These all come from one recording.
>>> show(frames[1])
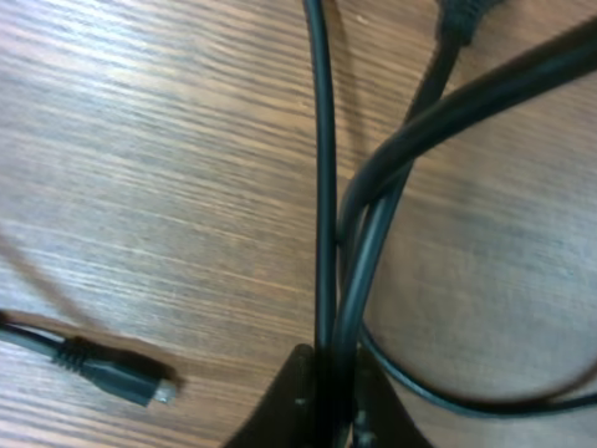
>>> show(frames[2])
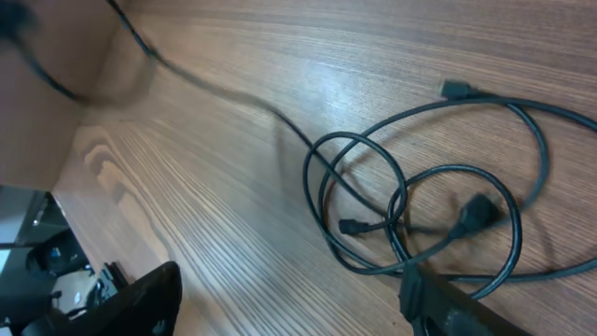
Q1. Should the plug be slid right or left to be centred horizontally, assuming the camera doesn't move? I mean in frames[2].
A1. left

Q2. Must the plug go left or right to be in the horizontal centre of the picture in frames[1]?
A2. right

